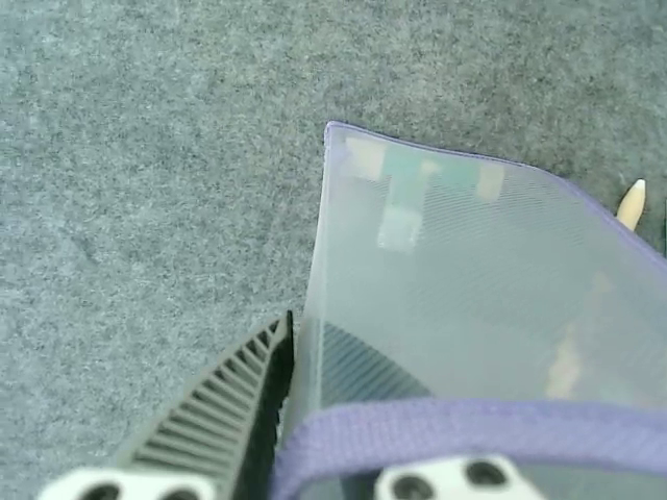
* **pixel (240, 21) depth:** 26 centimetres
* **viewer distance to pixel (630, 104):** 27 centimetres
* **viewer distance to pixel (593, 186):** 27 centimetres
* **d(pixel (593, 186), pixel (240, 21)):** 22 centimetres
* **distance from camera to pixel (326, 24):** 26 centimetres
